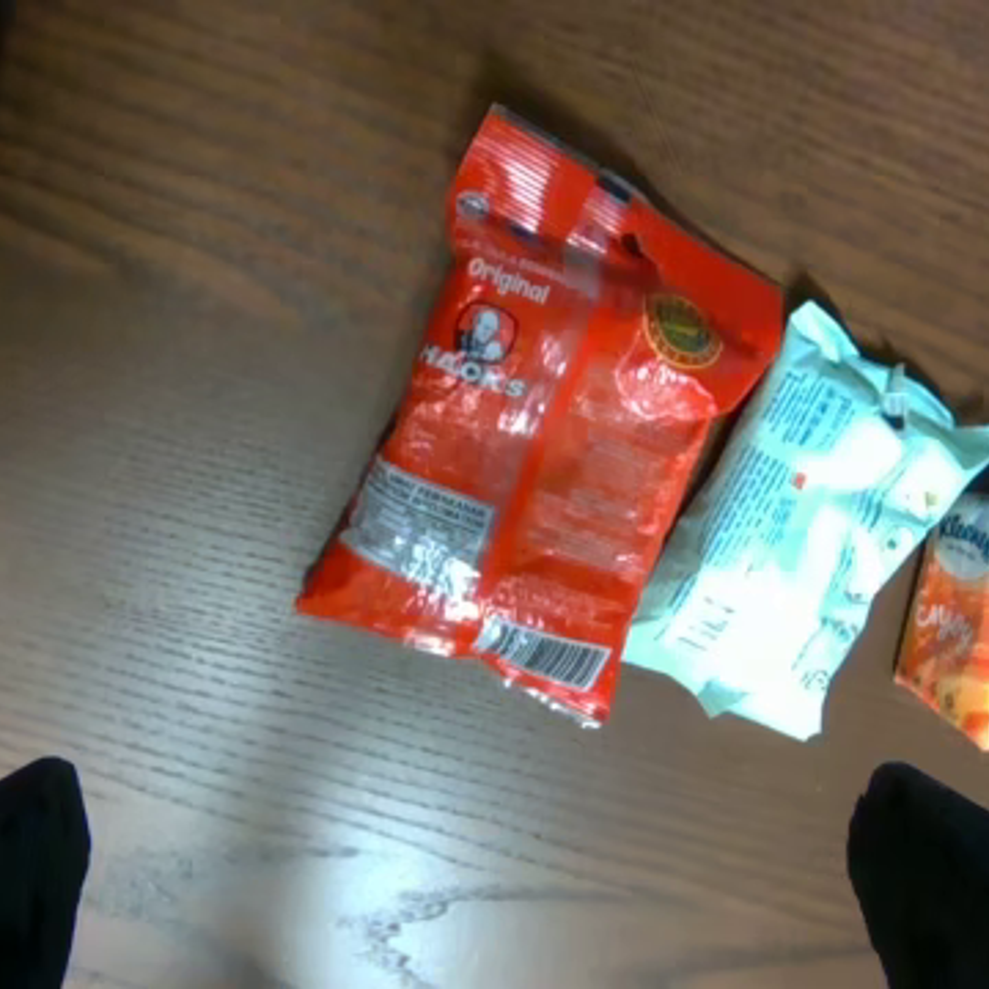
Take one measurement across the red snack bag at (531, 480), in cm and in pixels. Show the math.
True span ≈ 15.0 cm
Opposite edges: (466, 654), (640, 197)
Span in the image = √((640 - 466)² + (654 - 197)²) = 489 px
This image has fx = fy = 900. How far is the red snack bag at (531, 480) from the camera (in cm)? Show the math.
Depth = focal length × true span / span in the image = 900 × 15.0 / 489 = 27.6 cm
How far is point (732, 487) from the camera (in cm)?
28.5
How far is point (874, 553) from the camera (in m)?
0.290
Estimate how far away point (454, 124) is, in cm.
27.5
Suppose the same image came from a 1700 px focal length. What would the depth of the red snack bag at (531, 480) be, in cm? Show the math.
Depth = focal length × true span / span in the image = 1700 × 15.0 / 489 = 52.1 cm
